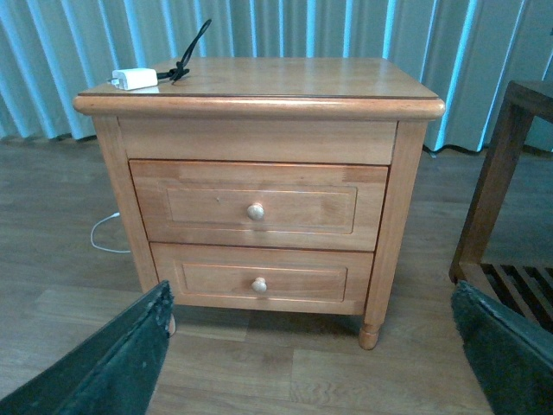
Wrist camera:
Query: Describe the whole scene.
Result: A light wooden cabinet with drawers stands on a wood-look floor in front of pale blue-grey curtains. A small white object and a black cable lie on top of it, and a white cord trails on the floor to its left. Part of a dark slatted piece of furniture is visible on the right, and dark gripper fingers show at the lower corners.
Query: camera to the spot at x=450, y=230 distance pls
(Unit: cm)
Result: 106.1 centimeters
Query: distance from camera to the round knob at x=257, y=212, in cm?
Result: 51.6 centimeters
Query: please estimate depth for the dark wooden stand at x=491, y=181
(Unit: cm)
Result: 71.0 centimeters
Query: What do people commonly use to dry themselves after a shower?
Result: A towel
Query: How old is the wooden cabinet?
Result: I can't tell how old the cabinet is from a photo.
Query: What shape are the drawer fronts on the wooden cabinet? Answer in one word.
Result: Rectangular
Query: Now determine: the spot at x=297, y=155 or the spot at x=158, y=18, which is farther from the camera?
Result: the spot at x=158, y=18
